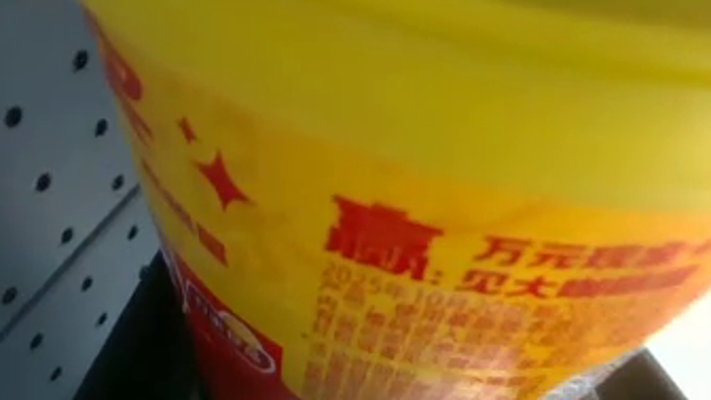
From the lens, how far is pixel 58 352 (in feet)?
0.727

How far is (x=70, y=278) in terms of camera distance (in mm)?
216

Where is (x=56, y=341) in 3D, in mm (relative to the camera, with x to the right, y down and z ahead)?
(-100, 47, 220)

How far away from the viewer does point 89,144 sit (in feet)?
0.655

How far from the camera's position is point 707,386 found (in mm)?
268

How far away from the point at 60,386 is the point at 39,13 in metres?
0.131

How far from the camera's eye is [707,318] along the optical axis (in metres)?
0.291

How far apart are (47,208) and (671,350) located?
0.237 m

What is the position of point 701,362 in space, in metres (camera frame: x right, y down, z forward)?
(0.134, 0.064, 0.275)

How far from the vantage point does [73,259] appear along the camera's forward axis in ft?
0.700

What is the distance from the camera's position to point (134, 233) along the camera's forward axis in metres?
0.242

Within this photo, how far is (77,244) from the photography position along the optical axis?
21.2 centimetres

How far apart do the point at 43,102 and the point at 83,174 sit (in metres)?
0.032

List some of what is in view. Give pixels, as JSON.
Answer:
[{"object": "can", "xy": [428, 297]}]
